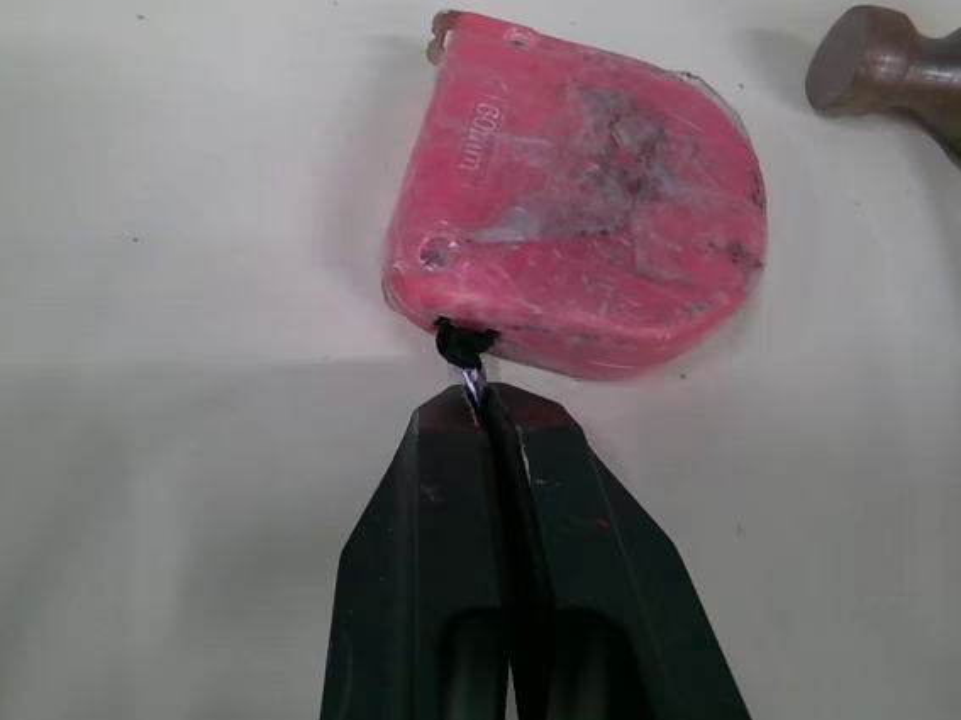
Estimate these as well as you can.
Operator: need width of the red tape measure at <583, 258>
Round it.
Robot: About 5 cm.
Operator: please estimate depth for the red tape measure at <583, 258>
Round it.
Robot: About 9 cm.
